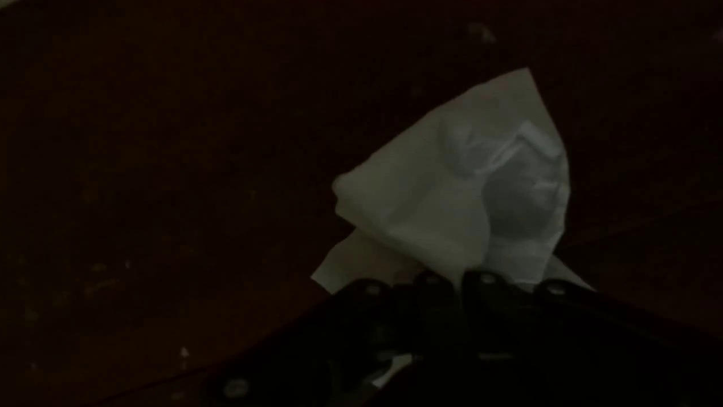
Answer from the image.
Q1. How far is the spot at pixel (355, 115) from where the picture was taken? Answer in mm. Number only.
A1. 167

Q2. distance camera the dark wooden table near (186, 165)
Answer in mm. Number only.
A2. 182

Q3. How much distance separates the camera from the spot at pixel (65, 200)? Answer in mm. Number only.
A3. 195

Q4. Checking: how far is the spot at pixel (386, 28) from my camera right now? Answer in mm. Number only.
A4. 159

